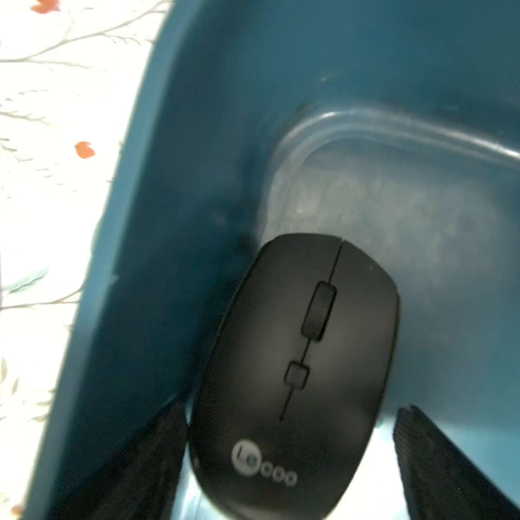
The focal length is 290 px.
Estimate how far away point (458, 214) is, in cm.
10.9
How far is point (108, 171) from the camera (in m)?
0.120
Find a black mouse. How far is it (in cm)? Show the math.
Location: (287, 405)
Opposite edges: (211, 353), (379, 407)
Size in the image = sqrt((379 - 211)**2 + (407 - 353)**2) = 176 px
Physical size ~ 5.2 cm
Depth = focal length * physical size / size in the image = 290 * 5.2 / 176 = 8.6 cm
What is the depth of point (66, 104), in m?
0.121
